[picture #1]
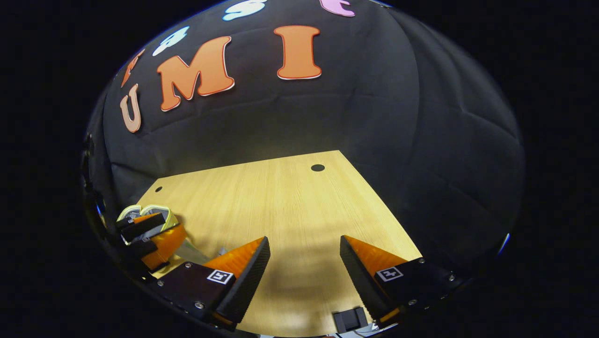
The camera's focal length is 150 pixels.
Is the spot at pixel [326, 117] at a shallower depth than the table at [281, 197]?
no

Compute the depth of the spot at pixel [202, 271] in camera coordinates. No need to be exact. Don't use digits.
sixty-four millimetres

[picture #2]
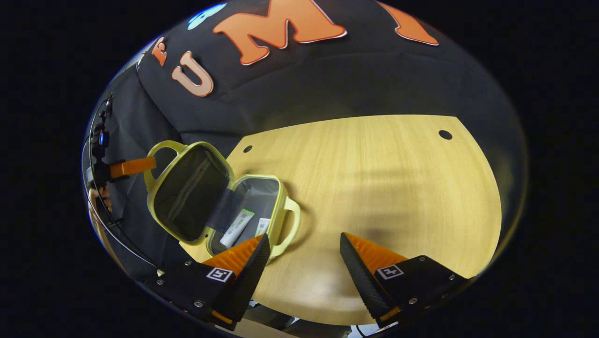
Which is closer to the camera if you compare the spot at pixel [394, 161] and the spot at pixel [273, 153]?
the spot at pixel [394, 161]

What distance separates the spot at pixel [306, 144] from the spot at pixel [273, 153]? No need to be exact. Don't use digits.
one hundred forty-nine millimetres

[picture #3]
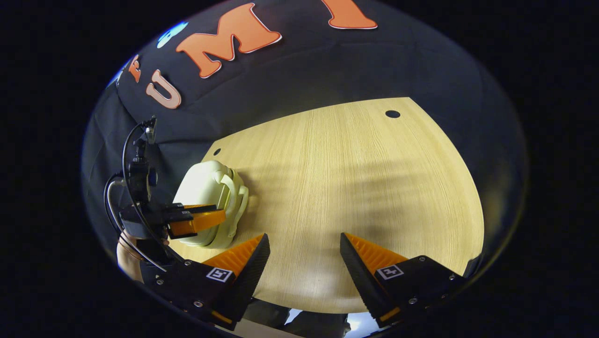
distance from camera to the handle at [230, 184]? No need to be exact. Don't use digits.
three hundred forty-nine millimetres

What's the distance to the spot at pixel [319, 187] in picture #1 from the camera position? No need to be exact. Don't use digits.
four hundred eighty-one millimetres

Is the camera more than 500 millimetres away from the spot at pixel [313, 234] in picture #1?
no

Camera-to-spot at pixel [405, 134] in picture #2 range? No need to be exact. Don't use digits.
four hundred six millimetres

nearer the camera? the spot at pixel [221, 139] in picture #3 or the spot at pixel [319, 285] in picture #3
the spot at pixel [319, 285] in picture #3

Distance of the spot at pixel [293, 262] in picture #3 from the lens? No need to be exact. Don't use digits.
two hundred eighty millimetres

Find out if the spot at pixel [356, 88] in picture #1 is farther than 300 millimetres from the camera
yes

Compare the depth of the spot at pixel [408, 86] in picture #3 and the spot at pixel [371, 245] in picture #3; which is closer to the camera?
the spot at pixel [371, 245] in picture #3

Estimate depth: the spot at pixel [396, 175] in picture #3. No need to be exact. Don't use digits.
three hundred eleven millimetres

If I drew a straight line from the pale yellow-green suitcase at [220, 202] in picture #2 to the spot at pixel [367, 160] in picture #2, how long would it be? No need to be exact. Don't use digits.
four hundred seventy-two millimetres

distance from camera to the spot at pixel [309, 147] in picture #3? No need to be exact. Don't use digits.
four hundred eighty-one millimetres

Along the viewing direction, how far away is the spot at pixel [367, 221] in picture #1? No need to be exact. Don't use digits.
three hundred forty-one millimetres

